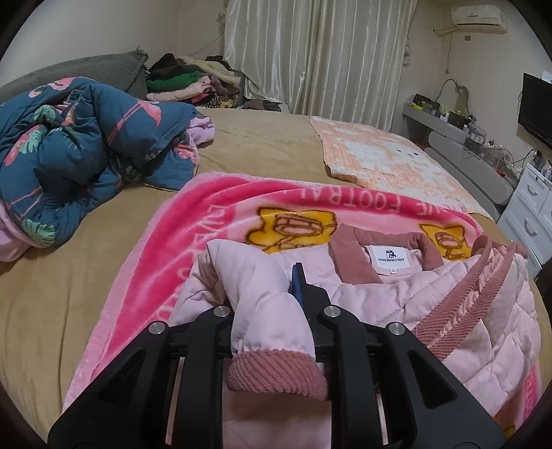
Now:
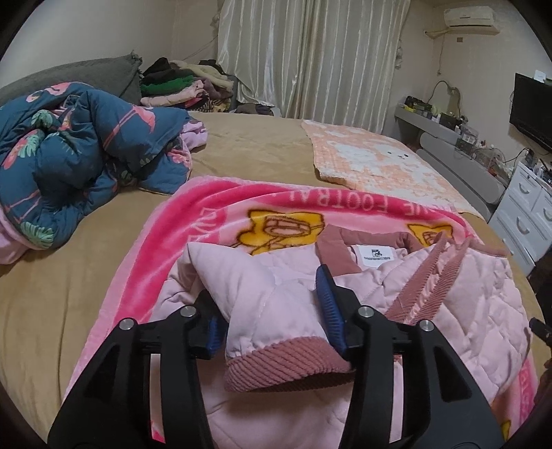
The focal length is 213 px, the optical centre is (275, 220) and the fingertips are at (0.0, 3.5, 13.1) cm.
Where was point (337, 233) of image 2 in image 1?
[351, 233]
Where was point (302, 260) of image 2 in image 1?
[315, 261]
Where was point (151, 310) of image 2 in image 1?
[162, 311]
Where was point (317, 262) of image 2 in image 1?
[330, 264]
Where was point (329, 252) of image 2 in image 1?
[342, 253]
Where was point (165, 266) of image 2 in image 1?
[170, 266]
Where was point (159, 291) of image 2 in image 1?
[169, 291]
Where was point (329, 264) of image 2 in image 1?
[343, 265]
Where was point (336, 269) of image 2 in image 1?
[349, 271]
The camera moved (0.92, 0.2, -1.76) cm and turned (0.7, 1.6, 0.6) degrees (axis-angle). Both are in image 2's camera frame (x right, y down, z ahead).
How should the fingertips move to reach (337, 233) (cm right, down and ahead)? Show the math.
In image 1: (351, 233)
Lens distortion: small
Without the rotation = (351, 233) rotated by (-0.7, -1.6, -0.6) degrees = (345, 235)
Parallax in x = 345 - 337 = 8 px, too small to triangulate
Depth: about 36.7 cm
Right of the camera: about 11.0 cm
Down from the camera: about 2.4 cm
From the fingertips = (right, down, depth) - fingertips = (11.0, 2.4, 36.7) - (0.0, 3.5, 13.1) = (11.0, -1.1, 23.6) cm
Is that point where the fingertips would close? no
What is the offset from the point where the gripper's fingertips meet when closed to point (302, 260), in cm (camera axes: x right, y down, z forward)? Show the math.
In image 1: (315, 261)
Lens distortion: small
Without the rotation = (315, 261) rotated by (-0.7, -1.6, -0.6) degrees = (309, 263)
Parallax in x = 309 - 302 = 7 px, too small to triangulate
Depth: about 33.3 cm
Right of the camera: about 4.3 cm
Down from the camera: about 6.4 cm
From the fingertips = (right, down, depth) - fingertips = (4.3, 6.4, 33.3) - (0.0, 3.5, 13.1) = (4.3, 2.9, 20.2) cm
Is that point where the fingertips would close? no
